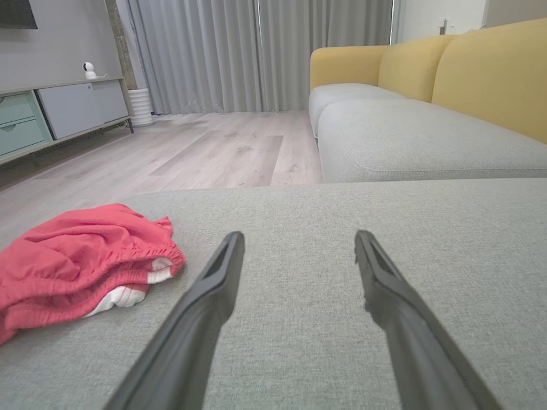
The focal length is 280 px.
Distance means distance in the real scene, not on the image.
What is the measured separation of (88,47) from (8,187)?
1631 millimetres

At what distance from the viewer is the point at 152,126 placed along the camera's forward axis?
3.05 meters

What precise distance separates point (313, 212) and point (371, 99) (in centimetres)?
128.3

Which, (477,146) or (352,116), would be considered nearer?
(477,146)

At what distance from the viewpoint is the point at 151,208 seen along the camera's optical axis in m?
0.41

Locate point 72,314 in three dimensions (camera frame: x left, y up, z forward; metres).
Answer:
(0.156, -0.085, 0.221)

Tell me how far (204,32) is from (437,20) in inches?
99.47

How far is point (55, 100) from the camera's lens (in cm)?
192.3

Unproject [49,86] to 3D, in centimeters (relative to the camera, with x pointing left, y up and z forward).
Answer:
(143.1, 76.2, 187.8)

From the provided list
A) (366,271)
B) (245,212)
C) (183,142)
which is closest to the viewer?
(366,271)

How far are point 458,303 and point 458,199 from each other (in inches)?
7.67

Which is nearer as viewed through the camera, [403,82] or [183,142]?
[403,82]

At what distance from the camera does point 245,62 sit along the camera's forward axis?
3.45m

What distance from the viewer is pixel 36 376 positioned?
0.19m

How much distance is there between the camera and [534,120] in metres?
0.75

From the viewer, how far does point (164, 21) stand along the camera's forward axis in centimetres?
335.6

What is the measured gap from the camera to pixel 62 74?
234.5 centimetres

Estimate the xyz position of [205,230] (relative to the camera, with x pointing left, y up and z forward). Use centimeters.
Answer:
(7.6, -3.0, 32.5)

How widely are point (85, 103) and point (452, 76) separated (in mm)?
2423

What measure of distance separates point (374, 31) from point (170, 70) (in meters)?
2.49

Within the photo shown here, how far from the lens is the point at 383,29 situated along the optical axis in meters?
3.14

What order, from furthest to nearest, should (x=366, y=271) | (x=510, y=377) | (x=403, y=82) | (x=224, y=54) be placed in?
(x=224, y=54), (x=403, y=82), (x=510, y=377), (x=366, y=271)

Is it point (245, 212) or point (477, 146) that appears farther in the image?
point (477, 146)
